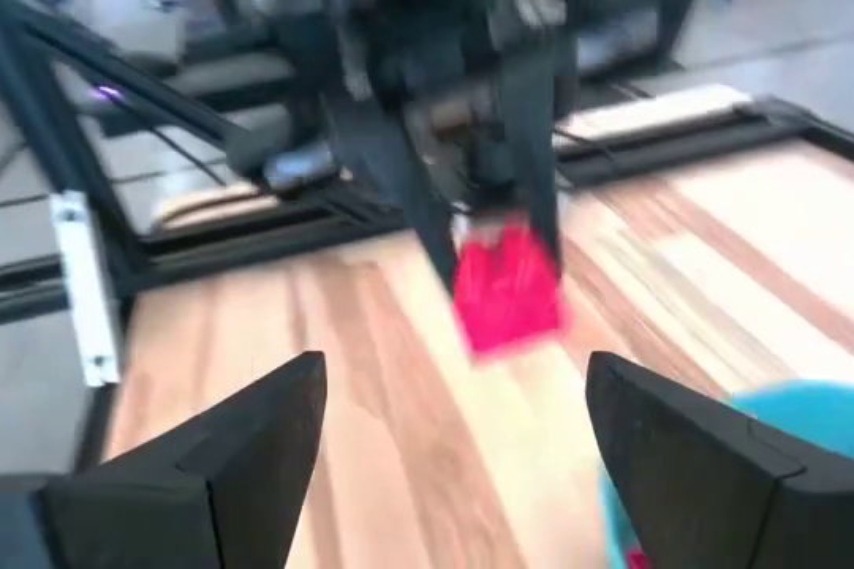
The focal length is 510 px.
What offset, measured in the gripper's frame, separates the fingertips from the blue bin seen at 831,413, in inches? 7.2 right, then 3.2 down, then 4.0 forward
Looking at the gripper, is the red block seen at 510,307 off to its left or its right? right
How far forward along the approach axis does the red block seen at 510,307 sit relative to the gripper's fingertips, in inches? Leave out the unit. 2.1
